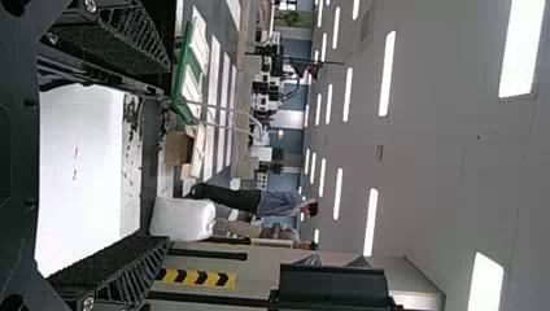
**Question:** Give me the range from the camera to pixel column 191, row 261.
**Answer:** 8.7 ft

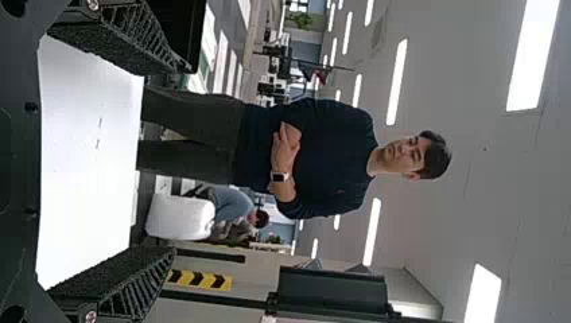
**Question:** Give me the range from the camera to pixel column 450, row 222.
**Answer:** 8.9 ft

